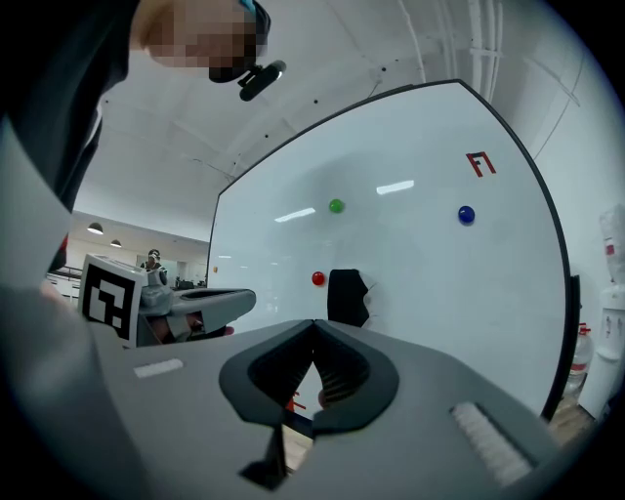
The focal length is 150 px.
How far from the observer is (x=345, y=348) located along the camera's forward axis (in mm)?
72

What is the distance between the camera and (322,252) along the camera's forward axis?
32.7 centimetres

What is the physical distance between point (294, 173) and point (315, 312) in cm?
40.0

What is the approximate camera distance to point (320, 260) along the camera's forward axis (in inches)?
12.83

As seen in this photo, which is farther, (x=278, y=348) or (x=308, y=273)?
(x=308, y=273)

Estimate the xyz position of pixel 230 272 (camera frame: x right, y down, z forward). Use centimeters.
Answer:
(-32.7, 10.2, 52.7)

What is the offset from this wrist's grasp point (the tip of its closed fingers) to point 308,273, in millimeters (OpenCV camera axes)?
(-8, 10, 230)

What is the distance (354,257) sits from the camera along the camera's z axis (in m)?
0.286

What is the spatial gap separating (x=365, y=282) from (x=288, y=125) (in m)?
2.806

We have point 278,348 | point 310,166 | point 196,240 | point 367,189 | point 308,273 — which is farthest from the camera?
point 196,240

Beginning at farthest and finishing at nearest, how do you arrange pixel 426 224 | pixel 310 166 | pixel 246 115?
pixel 246 115, pixel 310 166, pixel 426 224

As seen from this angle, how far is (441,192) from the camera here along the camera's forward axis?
0.215m

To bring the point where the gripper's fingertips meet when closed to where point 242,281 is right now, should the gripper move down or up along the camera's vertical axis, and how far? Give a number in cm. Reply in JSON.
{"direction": "down", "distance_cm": 6.8}

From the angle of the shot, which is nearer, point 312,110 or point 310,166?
point 310,166

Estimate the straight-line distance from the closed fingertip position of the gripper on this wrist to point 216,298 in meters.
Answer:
0.089

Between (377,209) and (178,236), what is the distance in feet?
15.317

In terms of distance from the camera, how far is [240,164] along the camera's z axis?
2.765 metres

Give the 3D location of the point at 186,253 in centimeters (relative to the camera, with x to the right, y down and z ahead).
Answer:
(-398.6, 20.5, 372.3)

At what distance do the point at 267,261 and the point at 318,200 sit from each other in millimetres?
227

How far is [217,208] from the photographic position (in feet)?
2.437

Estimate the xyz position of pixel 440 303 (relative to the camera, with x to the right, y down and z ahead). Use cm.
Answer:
(20.8, 9.3, 19.1)

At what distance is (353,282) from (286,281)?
0.612 feet

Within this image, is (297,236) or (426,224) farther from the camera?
(297,236)

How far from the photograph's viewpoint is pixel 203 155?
7.659ft

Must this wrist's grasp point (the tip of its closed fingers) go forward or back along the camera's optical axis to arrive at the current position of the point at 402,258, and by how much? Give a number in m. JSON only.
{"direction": "forward", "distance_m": 0.132}

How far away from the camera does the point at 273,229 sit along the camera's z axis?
430mm

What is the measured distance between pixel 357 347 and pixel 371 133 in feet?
1.451
